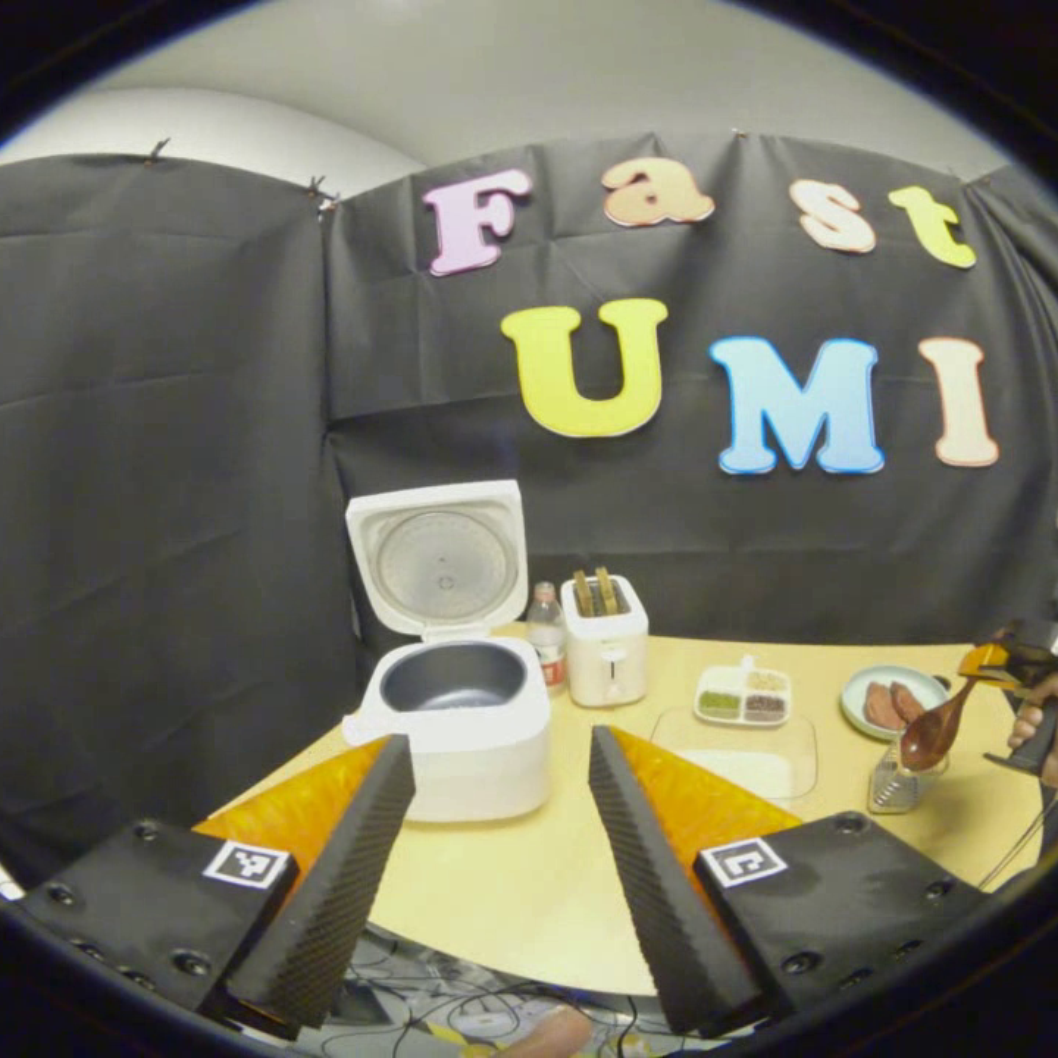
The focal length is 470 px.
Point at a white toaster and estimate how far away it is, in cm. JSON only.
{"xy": [601, 659], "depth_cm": 72.7}
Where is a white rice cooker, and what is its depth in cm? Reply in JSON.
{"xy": [456, 720], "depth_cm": 49.0}
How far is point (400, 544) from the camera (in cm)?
70.4
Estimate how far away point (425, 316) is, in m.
1.076
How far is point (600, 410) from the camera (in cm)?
96.5
